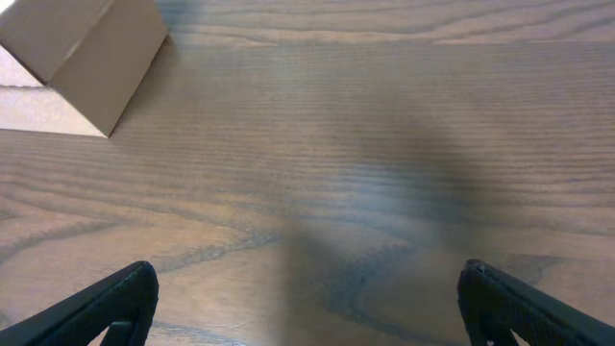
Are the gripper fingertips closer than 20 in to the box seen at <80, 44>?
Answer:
yes
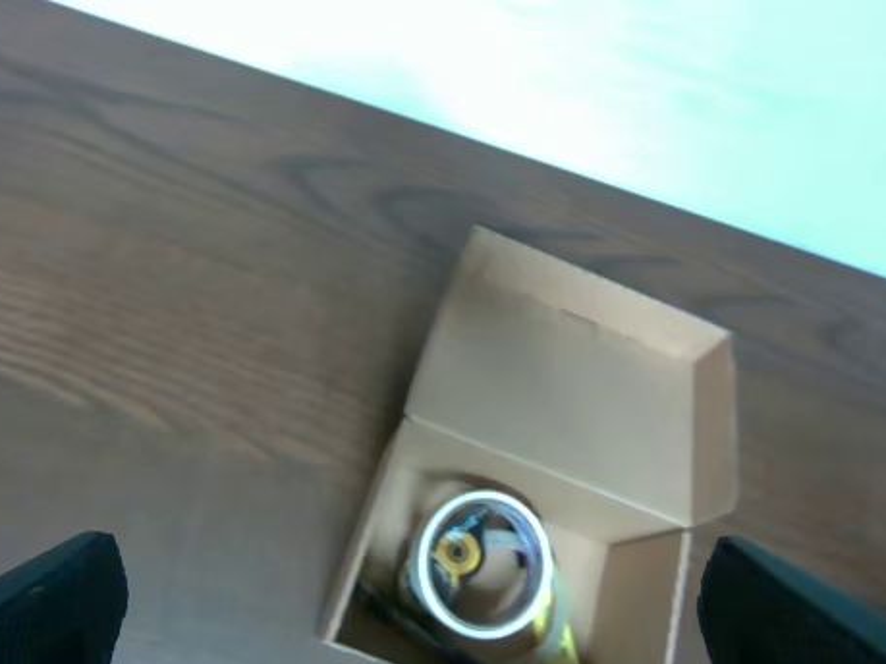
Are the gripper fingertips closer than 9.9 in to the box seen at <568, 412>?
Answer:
no
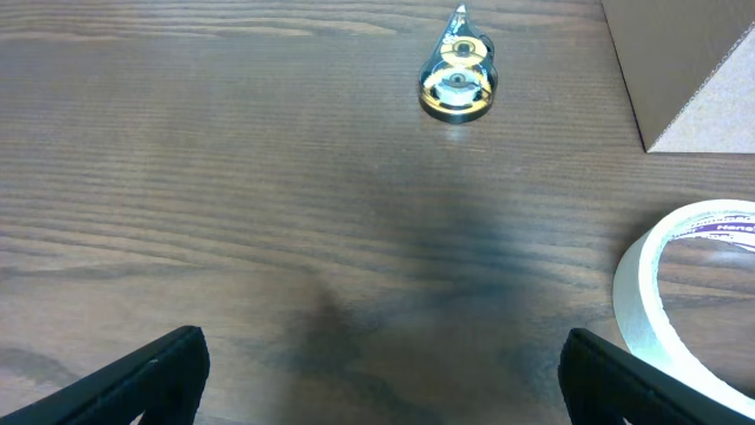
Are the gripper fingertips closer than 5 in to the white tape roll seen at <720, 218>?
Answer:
no
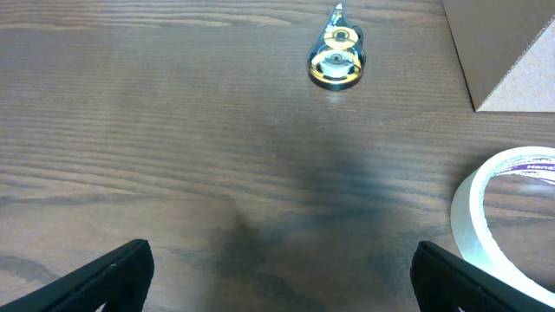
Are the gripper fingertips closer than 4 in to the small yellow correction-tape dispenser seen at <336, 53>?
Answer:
no
